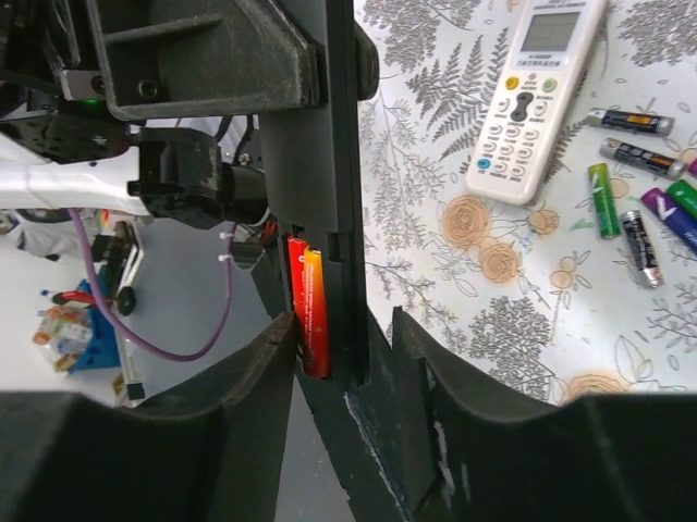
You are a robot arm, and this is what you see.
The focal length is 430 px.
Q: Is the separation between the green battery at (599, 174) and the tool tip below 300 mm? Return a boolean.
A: true
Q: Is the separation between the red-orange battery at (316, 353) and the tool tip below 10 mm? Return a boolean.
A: false
